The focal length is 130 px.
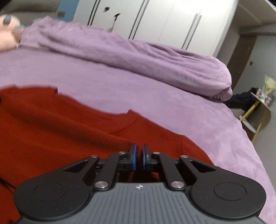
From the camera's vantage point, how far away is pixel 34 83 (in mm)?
231

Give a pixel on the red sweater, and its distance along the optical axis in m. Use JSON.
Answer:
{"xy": [60, 131], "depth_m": 0.141}

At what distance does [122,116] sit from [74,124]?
0.094 meters

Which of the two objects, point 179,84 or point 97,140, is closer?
point 97,140

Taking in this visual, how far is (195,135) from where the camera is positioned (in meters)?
0.262

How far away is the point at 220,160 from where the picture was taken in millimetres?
213

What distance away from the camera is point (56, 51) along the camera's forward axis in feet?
1.523

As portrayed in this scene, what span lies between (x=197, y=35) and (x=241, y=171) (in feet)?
6.152

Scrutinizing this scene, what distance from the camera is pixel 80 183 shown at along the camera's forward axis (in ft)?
0.175

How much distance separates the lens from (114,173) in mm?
67

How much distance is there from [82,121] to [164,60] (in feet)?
1.701

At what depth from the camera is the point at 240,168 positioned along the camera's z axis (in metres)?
0.209

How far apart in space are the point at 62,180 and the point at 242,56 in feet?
11.401

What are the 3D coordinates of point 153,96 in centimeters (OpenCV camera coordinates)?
(3.9, -6.1, 36.9)

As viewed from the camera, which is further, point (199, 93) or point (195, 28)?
point (195, 28)

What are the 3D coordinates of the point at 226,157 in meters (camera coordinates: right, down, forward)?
(0.190, 0.090, 0.226)

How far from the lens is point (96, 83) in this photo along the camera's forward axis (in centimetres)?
32.1

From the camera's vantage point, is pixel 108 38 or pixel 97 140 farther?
pixel 108 38
